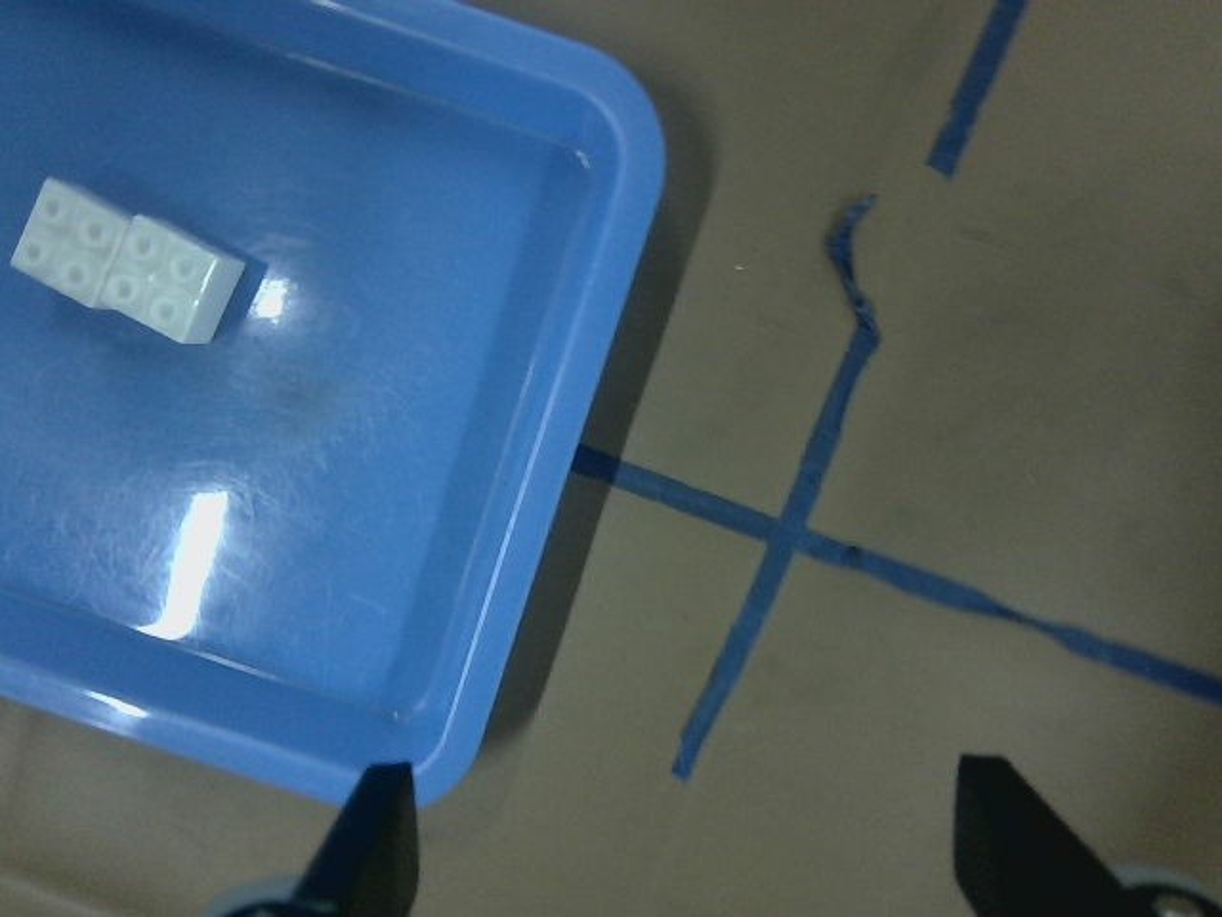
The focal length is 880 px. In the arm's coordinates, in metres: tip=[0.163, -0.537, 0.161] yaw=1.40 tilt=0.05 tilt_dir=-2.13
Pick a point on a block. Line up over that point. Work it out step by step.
Block: pixel (69, 239)
Going straight down, the gripper lands at: (669, 585)
Error right in the picture ~ -0.199 m
Error up in the picture ~ 0.125 m
Picture right, in the arm's axes = (cos(yaw), sin(yaw)) = (cos(1.40), sin(1.40)) = (0.170, 0.985)
Picture up, in the arm's axes = (-sin(yaw), cos(yaw)) = (-0.985, 0.170)
Move = error right * picture right + error up * picture up = -0.199 * (0.170, 0.985) + 0.125 * (-0.985, 0.170) = (-0.157, -0.175) m
Goal = tip + move = (0.163, -0.537) + (-0.157, -0.175) = (0.006, -0.712) m
Length of the move = sqrt((-0.157)**2 + (-0.175)**2) = 0.235 m
Lined up to begin with (within 0.02 m)? 0.235 >= 0.02, so no
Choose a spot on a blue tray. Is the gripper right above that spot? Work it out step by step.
Blue tray: pixel (273, 530)
Going straight down, the gripper lands at: (669, 585)
Error right in the picture ~ -0.145 m
Error up in the picture ~ 0.023 m
Picture right, in the arm's axes = (cos(yaw), sin(yaw)) = (cos(1.40), sin(1.40)) = (0.170, 0.985)
Picture up, in the arm's axes = (-sin(yaw), cos(yaw)) = (-0.985, 0.170)
Move = error right * picture right + error up * picture up = -0.145 * (0.170, 0.985) + 0.023 * (-0.985, 0.170) = (-0.047, -0.139) m
Goal = tip + move = (0.163, -0.537) + (-0.047, -0.139) = (0.116, -0.676) m
Length of the move = sqrt((-0.047)**2 + (-0.139)**2) = 0.147 m
Lined up (within 0.02 m)? 0.147 >= 0.02, so no
